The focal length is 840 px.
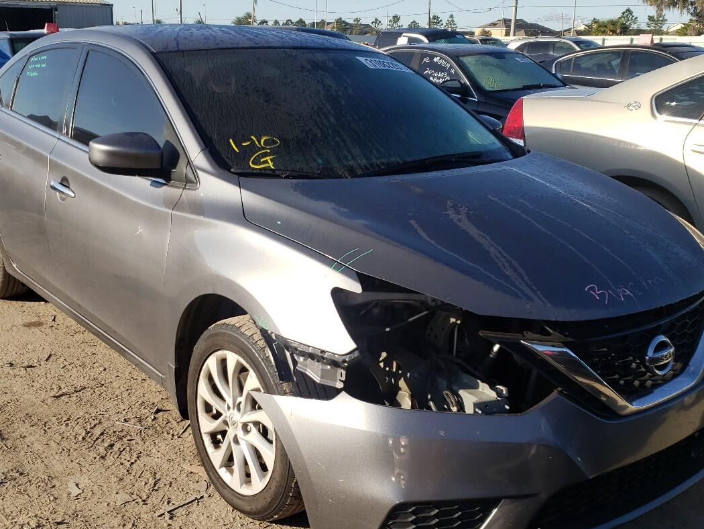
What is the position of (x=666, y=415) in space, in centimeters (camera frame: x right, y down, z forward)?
(97, 47, 265)

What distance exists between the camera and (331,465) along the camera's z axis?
246 centimetres

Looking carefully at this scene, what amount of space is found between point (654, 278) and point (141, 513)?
78.4 inches

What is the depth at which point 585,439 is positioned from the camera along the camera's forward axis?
244 centimetres

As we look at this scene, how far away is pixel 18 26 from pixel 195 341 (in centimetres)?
4591

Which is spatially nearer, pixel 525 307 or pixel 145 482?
pixel 525 307

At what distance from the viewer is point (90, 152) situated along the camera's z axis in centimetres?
318

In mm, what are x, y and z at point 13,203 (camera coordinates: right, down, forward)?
(-1845, -332, 4463)

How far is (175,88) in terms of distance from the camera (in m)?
3.44

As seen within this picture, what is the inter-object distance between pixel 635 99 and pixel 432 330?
11.6 ft

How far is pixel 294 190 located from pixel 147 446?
134 cm

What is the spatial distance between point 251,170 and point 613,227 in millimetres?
1349

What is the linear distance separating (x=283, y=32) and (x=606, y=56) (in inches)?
406

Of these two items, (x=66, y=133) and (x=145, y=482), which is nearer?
(x=145, y=482)

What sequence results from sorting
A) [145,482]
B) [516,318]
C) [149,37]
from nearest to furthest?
[516,318], [145,482], [149,37]

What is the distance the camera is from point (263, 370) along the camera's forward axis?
265cm

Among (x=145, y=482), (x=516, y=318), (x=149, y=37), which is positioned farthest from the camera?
(x=149, y=37)

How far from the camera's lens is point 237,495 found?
296 cm

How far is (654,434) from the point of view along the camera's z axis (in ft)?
8.56

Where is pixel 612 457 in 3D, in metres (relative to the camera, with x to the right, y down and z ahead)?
(0.76, 0.56, 2.50)

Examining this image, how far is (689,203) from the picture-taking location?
502 cm

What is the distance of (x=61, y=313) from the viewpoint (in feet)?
16.5
